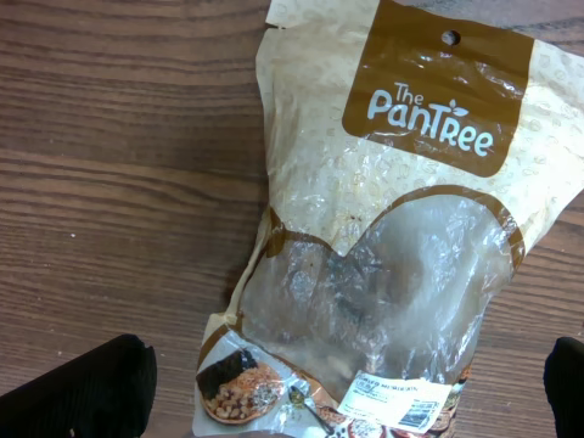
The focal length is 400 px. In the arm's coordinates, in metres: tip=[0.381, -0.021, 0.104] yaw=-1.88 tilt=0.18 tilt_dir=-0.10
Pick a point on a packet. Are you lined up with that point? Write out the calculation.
Packet: pixel (439, 119)
Going straight down, the gripper lands at: (344, 250)
Gap right in the picture ≈ 0.038 m
Gap up in the picture ≈ 0.054 m
Picture right, in the arm's axes = (cos(yaw), sin(yaw)) = (cos(-1.88), sin(-1.88)) = (-0.304, -0.953)
Picture up, in the arm's axes = (-sin(yaw), cos(yaw)) = (0.953, -0.304)
Move = gap right * picture right + gap up * picture up = 0.038 * (-0.304, -0.953) + 0.054 * (0.953, -0.304) = (0.040, -0.053) m
Target = tip + move = (0.381, -0.021) + (0.040, -0.053) = (0.421, -0.074) m
Length of the move = sqrt(0.040^2 + (-0.053)^2) = 0.066 m
Lined up (within 0.02 m)? 0.066 >= 0.02, so no
